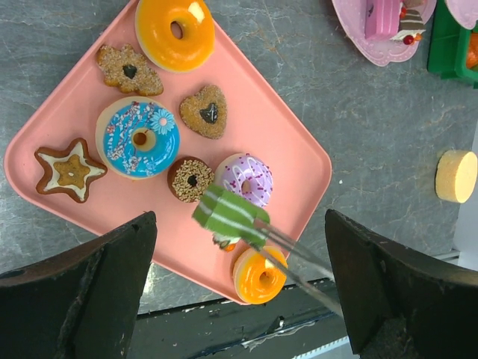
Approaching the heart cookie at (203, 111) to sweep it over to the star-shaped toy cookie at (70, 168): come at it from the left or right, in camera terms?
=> right
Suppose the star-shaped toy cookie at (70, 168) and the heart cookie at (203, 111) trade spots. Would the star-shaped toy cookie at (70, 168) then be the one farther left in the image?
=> no
